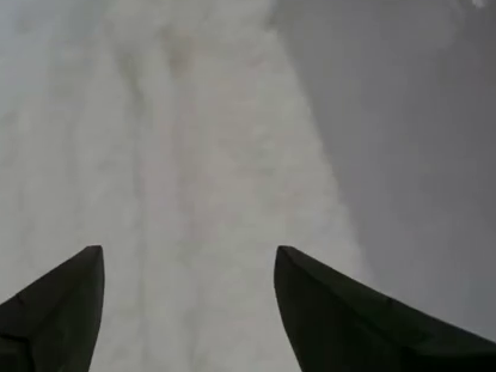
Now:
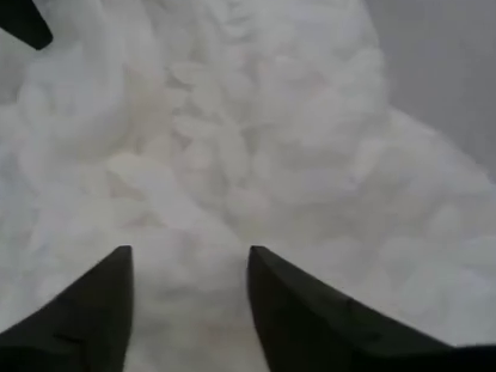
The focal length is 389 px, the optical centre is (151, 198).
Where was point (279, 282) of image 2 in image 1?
on the gripper
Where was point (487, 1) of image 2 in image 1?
[338, 0]
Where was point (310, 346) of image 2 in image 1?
on the gripper
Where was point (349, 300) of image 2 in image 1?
on the gripper
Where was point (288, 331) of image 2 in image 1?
on the gripper
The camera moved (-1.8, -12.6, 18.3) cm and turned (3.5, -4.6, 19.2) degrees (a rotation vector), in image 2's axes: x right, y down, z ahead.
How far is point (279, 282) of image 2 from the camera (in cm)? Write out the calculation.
Match in image 1: it moves with the camera, so can't triangulate
Depth ≈ 8.1 cm
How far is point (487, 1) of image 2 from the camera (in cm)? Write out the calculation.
Match in image 1: (338, 0)
Lens distortion: small
With the camera's turn undone = (338, 0) rotated by (-3.5, 4.6, -19.2) degrees = (297, -33)
Disparity in x = 297 − 487 = -190 px
Pixels from centre = 297 − 151 = 146 px
Depth = (focal length × move right − pixels from centre × move ahead) / disparity = (389 × (-1.8) − 146 × 18.3) / (-190) = (-700.2 − 2671.8) / (-190) = -3372 / (-190) = 17.7 cm
